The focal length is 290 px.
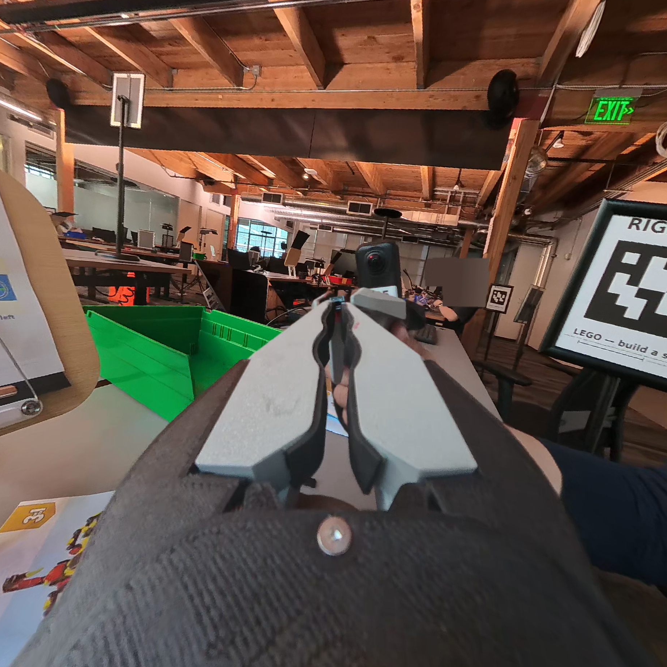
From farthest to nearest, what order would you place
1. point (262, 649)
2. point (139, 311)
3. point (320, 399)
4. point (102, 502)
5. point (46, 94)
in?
point (46, 94), point (139, 311), point (102, 502), point (320, 399), point (262, 649)

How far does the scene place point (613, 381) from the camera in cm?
57.2

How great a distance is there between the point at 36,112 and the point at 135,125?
211.08 inches

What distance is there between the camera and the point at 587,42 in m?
2.227

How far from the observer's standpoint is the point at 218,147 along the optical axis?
4.445m

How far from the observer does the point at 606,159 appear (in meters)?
3.812

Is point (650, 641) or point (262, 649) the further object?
point (650, 641)

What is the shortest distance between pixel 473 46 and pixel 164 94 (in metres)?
4.138

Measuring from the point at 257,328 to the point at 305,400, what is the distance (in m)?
0.485

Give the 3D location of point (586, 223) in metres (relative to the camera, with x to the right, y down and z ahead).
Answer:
(4.191, -1.815, 4.755)

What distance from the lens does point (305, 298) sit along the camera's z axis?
14.957 ft

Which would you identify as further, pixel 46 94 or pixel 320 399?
pixel 46 94

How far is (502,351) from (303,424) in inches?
220.54

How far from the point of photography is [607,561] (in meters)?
0.256

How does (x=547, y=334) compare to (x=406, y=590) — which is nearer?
(x=406, y=590)

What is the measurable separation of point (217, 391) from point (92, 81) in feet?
23.012

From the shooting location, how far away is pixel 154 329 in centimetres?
54.9

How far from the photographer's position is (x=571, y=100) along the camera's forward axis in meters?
2.930

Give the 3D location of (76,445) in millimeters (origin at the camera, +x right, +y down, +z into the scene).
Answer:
(-262, 115, 303)

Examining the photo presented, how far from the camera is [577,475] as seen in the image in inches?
10.77

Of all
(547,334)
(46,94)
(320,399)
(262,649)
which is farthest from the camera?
(46,94)

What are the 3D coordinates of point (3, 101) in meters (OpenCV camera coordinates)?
(-5.112, -3.600, 4.597)

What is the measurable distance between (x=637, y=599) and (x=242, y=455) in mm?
1753
